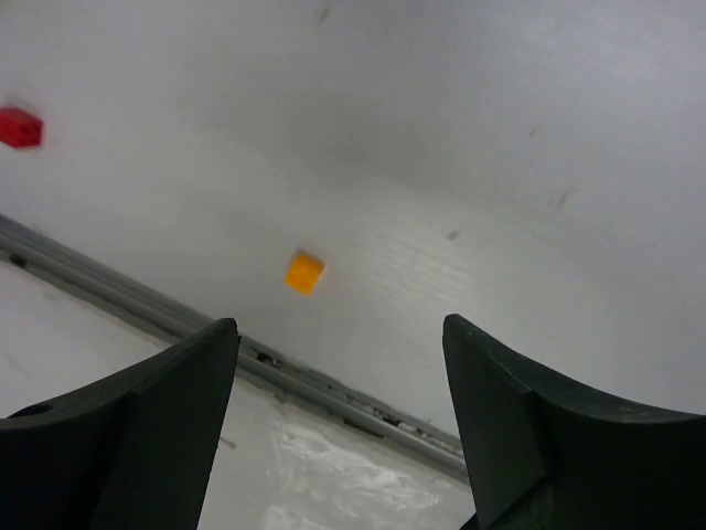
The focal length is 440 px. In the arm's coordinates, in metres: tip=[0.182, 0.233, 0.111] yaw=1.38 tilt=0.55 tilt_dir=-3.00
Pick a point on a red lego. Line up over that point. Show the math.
Red lego: pixel (20, 127)
Going straight down, the gripper lands at: (378, 247)
Error right in the picture: about -0.193 m
Error up in the picture: about 0.064 m
Picture right, in the arm's axes = (cos(yaw), sin(yaw)) = (cos(1.38), sin(1.38)) = (0.190, 0.982)
Picture up, in the arm's axes = (-sin(yaw), cos(yaw)) = (-0.982, 0.190)
Move = error right * picture right + error up * picture up = -0.193 * (0.190, 0.982) + 0.064 * (-0.982, 0.190) = (-0.100, -0.177) m
Target = tip + move = (0.182, 0.233) + (-0.100, -0.177) = (0.082, 0.056) m
Length of the move = sqrt((-0.100)^2 + (-0.177)^2) = 0.203 m
Lined up before the move (within 0.02 m)? 0.203 >= 0.02, so no
